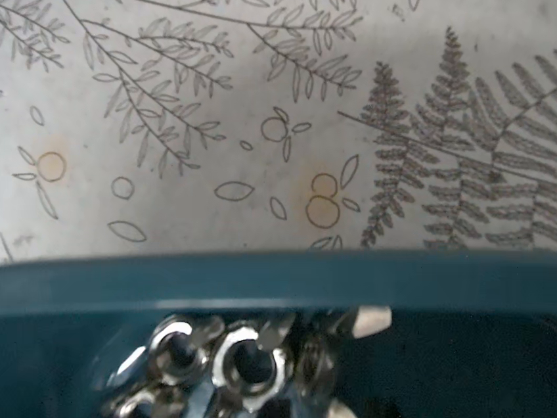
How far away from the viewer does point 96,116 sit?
130mm

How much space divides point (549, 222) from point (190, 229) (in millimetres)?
93

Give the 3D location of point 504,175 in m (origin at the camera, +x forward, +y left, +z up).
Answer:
(0.105, -0.057, 0.008)

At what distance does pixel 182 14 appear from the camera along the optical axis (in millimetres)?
123

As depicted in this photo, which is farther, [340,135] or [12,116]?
[12,116]

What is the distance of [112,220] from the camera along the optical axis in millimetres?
130

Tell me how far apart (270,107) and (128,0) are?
0.051 m

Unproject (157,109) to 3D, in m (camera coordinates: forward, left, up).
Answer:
(0.126, 0.033, 0.026)

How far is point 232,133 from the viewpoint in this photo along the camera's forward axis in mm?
121

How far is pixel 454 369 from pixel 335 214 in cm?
4.5

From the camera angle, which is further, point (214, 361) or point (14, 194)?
point (14, 194)

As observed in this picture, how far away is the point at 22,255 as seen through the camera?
0.136m

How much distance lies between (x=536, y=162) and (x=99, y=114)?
118mm

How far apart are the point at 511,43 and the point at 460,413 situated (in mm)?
86

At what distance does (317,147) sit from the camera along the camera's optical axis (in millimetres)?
116

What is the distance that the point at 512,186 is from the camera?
0.344ft

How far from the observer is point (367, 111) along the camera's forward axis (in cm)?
11.3

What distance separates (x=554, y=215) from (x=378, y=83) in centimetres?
5.4

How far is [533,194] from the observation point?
0.104 metres

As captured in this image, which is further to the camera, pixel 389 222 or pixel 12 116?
pixel 12 116

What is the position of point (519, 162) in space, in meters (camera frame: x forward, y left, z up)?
(0.104, -0.061, 0.011)
